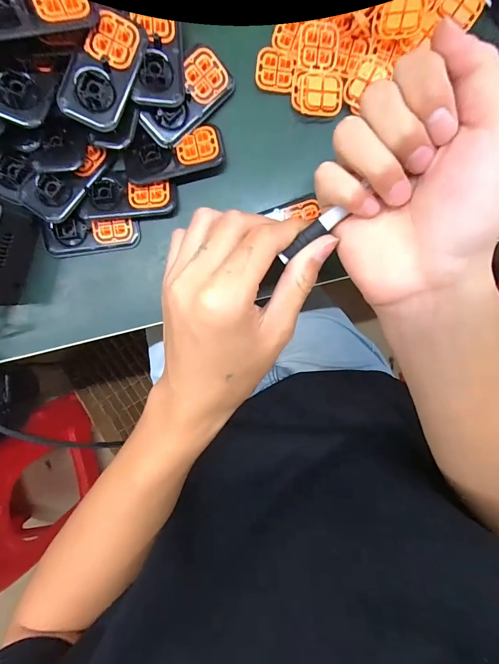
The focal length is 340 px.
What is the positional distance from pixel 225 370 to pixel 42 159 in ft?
0.679

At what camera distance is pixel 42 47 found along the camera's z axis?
222 millimetres

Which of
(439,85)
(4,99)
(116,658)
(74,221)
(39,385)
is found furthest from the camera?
(39,385)

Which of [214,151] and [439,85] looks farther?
[214,151]

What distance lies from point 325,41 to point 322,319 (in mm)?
273

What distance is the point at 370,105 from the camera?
0.173 meters

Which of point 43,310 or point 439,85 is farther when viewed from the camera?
point 43,310

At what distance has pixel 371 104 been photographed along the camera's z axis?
0.172 m

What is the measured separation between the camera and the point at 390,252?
7.30 inches

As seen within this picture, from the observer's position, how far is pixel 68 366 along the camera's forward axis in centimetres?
99.3

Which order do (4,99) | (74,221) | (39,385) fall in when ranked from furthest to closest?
(39,385), (74,221), (4,99)

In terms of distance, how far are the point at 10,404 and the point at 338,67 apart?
0.984 meters

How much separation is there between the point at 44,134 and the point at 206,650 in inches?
13.24

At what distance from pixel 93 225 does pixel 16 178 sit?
6.1cm

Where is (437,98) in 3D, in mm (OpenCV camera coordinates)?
(87, -109, 157)

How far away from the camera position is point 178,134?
9.93 inches

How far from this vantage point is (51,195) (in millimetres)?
253

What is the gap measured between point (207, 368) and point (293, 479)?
14.6 centimetres

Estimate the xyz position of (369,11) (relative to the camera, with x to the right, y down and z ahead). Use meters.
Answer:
(0.087, -0.232, 0.244)

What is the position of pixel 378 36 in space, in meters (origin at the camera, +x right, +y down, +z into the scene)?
(0.095, -0.217, 0.247)

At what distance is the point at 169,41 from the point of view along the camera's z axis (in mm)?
235

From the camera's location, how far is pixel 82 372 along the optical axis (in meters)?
1.023

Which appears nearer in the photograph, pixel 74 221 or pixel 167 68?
pixel 167 68
